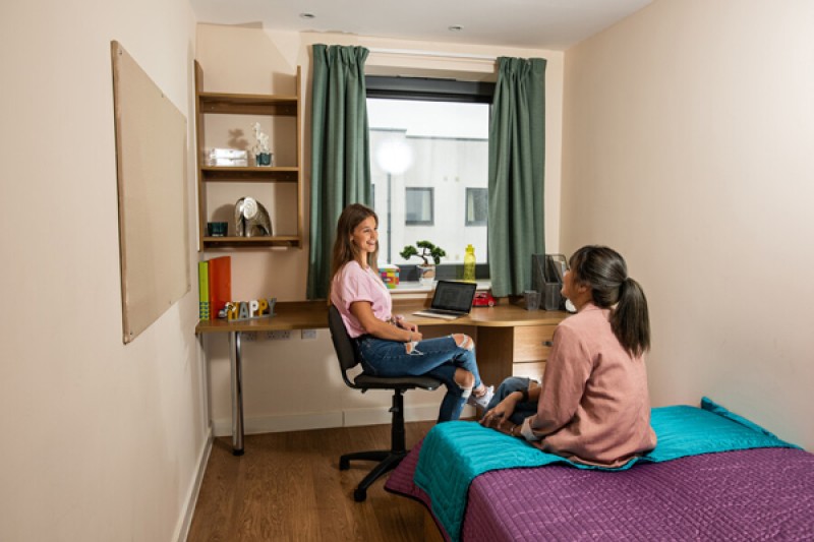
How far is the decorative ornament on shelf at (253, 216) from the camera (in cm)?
350.4
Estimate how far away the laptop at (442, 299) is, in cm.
374.0
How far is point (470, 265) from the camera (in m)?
4.062
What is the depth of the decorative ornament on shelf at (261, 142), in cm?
353.8
